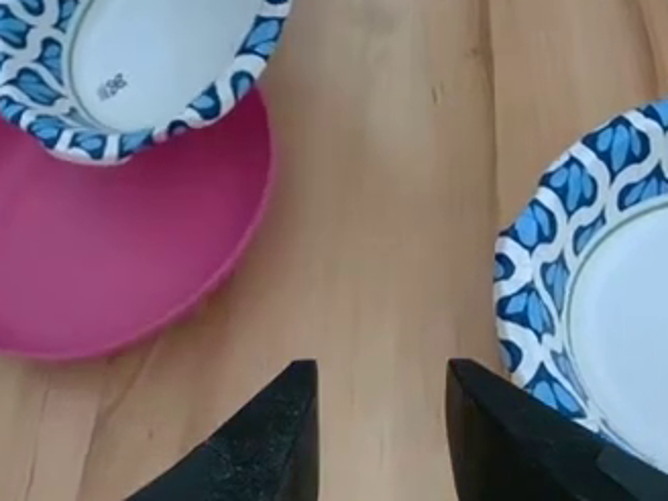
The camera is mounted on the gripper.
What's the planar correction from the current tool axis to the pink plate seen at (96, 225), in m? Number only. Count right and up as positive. [-0.137, -0.046]
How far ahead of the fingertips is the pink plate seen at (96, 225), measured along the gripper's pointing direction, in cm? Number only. 24.7
